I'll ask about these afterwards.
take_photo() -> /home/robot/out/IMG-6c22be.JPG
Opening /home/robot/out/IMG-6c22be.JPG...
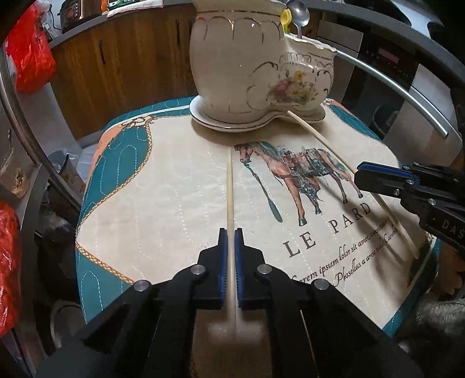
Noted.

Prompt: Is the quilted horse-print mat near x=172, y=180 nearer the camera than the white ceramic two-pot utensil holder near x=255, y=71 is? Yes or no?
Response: no

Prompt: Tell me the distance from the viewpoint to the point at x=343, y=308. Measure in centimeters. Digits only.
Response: 4.9

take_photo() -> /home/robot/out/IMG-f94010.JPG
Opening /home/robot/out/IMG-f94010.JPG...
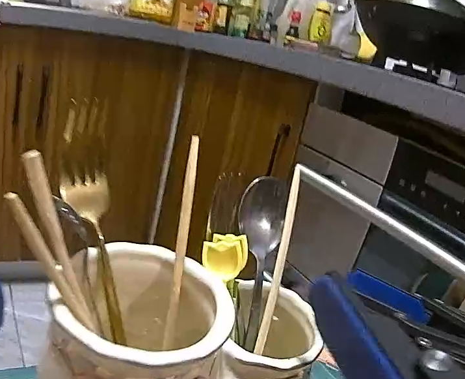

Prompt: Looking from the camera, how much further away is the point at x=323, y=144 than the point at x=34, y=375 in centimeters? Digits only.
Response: 41.1

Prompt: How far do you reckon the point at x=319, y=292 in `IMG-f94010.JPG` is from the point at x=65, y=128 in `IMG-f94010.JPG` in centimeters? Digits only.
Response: 96.0

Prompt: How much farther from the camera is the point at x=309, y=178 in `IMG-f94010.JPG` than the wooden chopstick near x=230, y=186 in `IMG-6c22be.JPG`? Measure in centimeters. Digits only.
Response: 48.5

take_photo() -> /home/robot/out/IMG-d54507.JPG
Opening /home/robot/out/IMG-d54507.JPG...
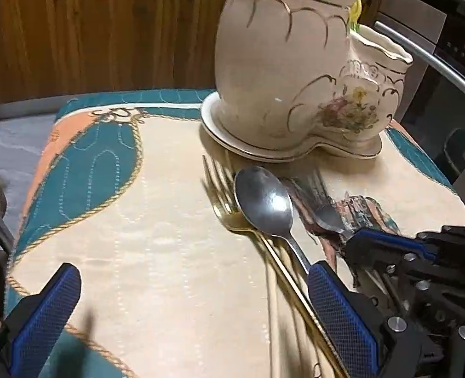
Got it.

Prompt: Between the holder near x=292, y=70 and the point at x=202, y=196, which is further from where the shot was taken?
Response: point at x=202, y=196

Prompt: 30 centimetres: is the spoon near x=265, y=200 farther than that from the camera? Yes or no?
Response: no

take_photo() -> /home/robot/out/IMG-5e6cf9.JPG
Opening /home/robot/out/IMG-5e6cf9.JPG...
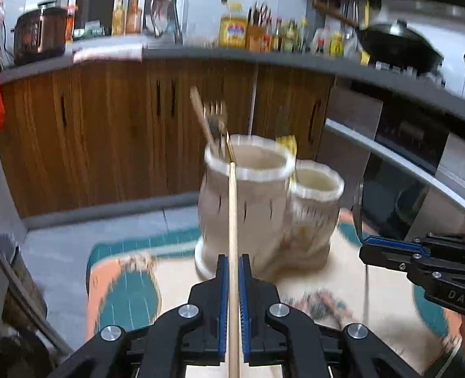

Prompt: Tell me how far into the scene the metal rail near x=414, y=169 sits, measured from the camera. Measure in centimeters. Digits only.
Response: 42.2

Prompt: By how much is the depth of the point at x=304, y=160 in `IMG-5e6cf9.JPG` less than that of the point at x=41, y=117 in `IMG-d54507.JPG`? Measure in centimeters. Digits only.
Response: 13.1

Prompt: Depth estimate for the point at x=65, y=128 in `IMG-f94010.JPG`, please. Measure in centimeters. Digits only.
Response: 94.4

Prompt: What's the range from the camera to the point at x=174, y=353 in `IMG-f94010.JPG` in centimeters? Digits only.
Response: 14.6

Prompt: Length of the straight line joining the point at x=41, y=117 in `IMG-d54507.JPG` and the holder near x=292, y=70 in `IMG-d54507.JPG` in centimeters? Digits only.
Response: 119.5

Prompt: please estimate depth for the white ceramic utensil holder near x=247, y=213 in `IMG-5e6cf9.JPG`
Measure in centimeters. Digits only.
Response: 21.2

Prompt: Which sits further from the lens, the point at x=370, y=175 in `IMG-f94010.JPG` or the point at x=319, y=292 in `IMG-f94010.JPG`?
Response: point at x=370, y=175 in `IMG-f94010.JPG`

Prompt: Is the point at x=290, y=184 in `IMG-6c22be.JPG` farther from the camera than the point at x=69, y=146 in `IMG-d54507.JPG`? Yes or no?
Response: no

